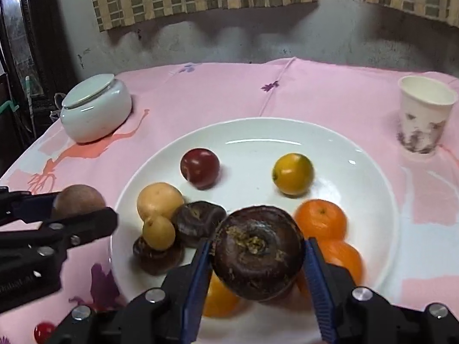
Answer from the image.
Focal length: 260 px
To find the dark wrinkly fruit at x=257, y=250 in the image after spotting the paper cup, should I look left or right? left
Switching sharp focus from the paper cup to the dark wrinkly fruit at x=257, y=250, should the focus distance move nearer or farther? nearer
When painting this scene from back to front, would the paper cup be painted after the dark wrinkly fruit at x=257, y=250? no
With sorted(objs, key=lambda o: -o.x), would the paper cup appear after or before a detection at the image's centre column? before
